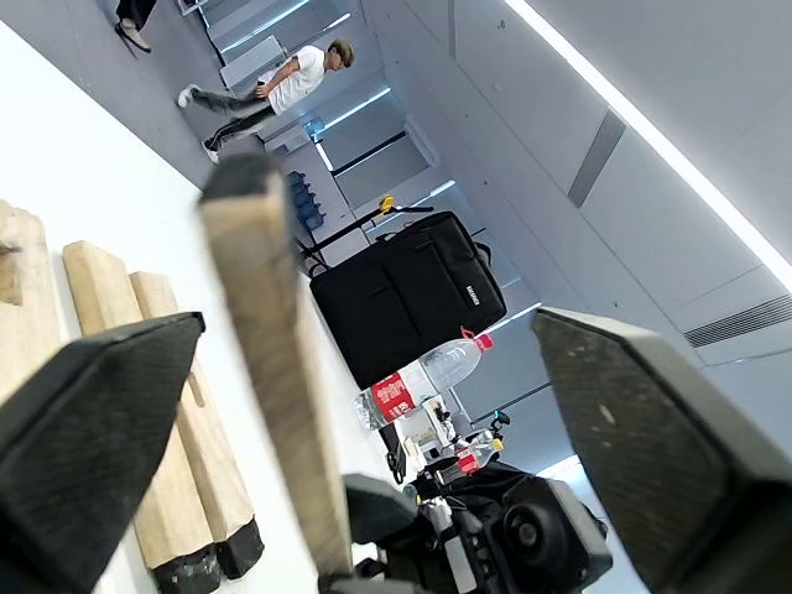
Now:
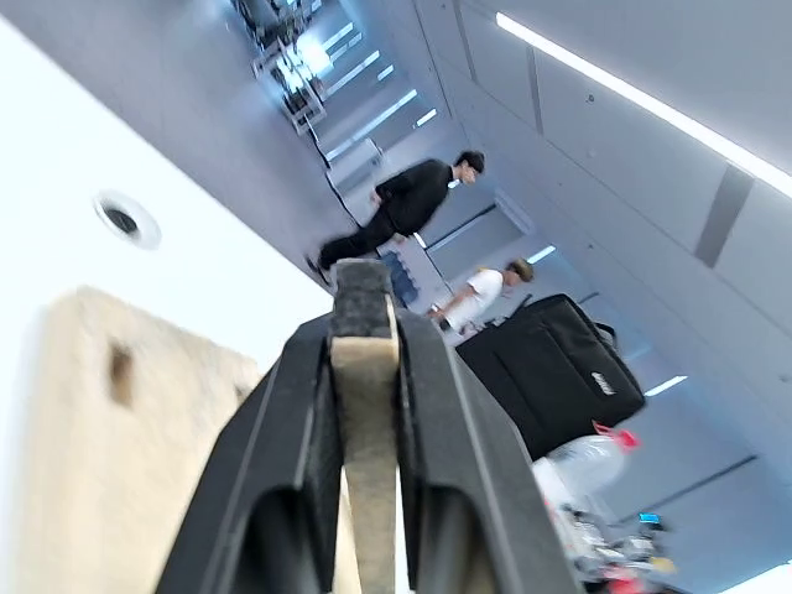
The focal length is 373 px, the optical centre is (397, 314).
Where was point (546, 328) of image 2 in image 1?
[431, 243]
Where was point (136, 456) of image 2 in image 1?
out of view
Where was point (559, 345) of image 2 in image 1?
[442, 261]
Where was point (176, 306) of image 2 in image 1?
out of view
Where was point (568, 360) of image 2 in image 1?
[449, 275]
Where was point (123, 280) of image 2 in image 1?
out of view
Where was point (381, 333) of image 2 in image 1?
moved
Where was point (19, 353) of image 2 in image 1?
out of view
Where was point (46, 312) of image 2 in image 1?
out of view
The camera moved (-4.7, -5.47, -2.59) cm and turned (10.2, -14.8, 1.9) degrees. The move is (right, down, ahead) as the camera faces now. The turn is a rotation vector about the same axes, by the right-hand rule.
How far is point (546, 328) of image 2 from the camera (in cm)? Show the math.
Match in image 1: (431, 243)
Lens distortion: small
Corrected for the turn = (431, 243) rotated by (-10.2, 14.8, -1.9) degrees = (530, 306)
Shift in y = 306 - 328 = -22 px
Pixels from centre = 306 - 314 = -8 px
Depth = (focal length * move down - pixels from centre * move ahead) / shift = (373 * (-5.47) - (-8) * (-2.59)) / (-22) = (-2040.31 - 20.72) / (-22) = -2061.03 / (-22) = 93.7 cm
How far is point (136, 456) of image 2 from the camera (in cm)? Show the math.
Match in image 1: out of view, so can't triangulate
Depth: about 16.3 cm
